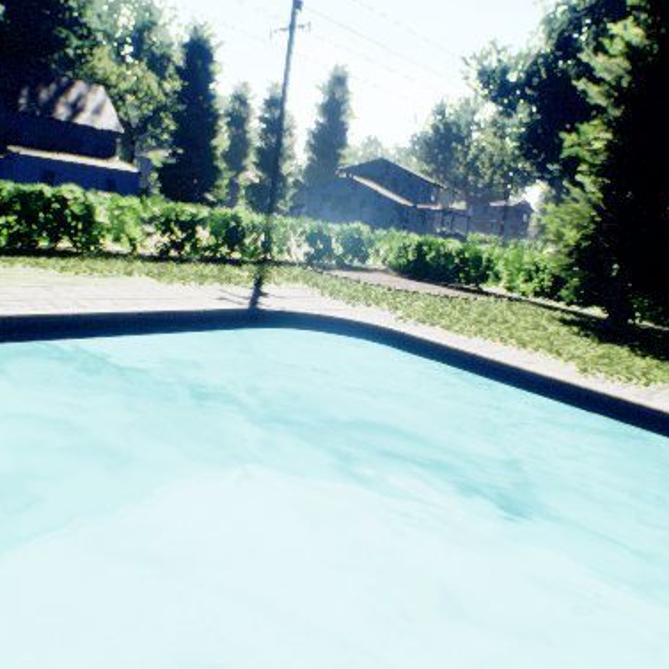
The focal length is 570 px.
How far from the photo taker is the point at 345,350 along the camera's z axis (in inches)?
481

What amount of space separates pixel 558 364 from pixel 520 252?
11098 mm

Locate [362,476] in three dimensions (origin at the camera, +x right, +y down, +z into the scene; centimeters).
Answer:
(58, 282, 1153)

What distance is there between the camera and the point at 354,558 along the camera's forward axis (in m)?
8.61

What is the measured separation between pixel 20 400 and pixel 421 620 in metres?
6.68

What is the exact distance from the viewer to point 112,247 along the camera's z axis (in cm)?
1849

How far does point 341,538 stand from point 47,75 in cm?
5592

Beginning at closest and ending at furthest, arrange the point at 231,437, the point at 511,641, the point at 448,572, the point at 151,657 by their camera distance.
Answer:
the point at 151,657 < the point at 511,641 < the point at 448,572 < the point at 231,437

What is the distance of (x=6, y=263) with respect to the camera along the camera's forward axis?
43.2ft

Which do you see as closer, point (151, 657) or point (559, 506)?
point (151, 657)

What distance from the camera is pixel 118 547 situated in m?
8.28

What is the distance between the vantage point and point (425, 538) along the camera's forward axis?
937 centimetres

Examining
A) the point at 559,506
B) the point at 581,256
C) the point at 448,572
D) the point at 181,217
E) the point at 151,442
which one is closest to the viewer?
the point at 448,572

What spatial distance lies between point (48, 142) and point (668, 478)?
52604mm

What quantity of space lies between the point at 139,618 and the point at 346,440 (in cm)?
629

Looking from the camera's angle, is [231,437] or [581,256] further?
[581,256]

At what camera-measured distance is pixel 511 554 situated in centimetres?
915

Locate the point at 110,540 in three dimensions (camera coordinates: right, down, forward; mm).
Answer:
(-3246, 2978, 8434)

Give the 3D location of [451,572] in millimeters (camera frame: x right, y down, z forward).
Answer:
(1719, 3455, 8494)

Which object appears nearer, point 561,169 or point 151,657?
point 151,657

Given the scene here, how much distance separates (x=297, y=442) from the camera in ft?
41.8

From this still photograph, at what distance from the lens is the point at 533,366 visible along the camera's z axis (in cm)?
990

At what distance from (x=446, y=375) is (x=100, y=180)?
44.3m
